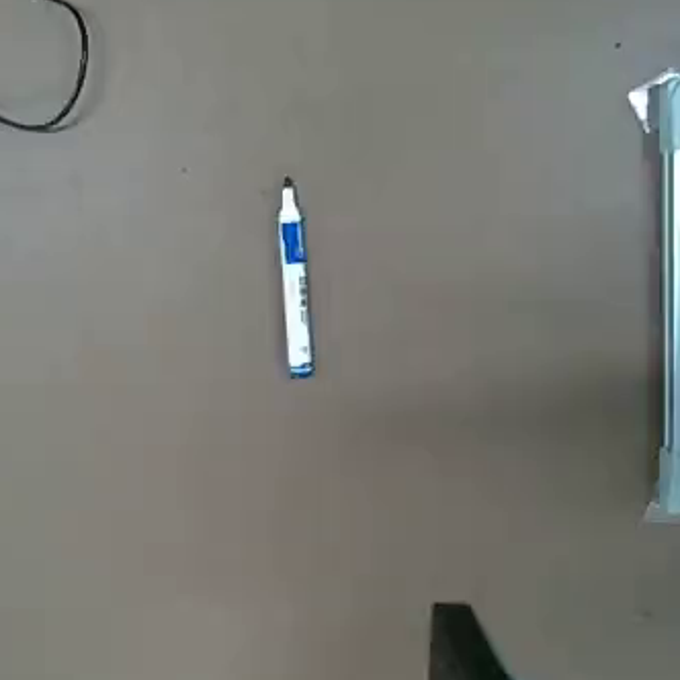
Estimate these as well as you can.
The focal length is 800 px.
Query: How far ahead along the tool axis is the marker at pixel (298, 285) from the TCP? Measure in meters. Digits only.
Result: 0.399
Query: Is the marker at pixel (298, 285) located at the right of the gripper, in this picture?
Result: Yes.
